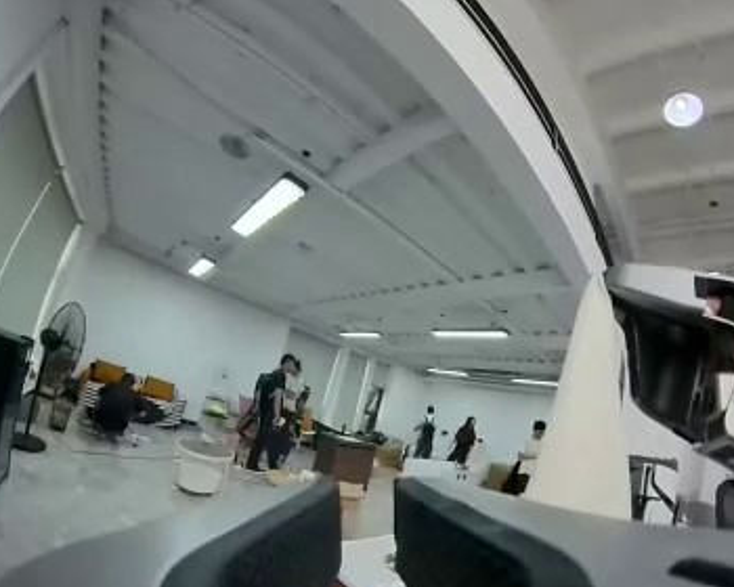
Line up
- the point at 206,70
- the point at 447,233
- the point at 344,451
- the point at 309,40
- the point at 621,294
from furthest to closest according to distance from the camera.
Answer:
the point at 344,451 → the point at 447,233 → the point at 206,70 → the point at 309,40 → the point at 621,294

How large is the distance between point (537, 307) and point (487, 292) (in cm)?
84.3

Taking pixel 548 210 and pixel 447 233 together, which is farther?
pixel 447 233

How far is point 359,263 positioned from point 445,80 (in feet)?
8.580

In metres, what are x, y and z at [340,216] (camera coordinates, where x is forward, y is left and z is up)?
(2.870, 0.238, 0.701)

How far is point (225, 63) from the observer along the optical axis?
5.167ft

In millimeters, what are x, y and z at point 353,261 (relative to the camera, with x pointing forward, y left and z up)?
(3707, 160, 384)

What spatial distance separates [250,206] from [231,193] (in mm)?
730

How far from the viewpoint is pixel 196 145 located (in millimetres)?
2358

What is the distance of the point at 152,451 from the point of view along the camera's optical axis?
10.418ft

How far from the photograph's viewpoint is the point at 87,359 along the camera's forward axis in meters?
3.939

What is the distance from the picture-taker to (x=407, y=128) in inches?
66.28

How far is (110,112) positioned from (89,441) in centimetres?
336.4

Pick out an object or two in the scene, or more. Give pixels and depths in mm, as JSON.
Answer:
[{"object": "white ceiling", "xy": [395, 51], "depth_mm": 1132}]

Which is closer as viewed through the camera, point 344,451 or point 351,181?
point 351,181

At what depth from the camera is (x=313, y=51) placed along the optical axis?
4.738ft

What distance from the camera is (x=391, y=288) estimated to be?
4.233 metres

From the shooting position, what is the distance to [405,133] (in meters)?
1.682
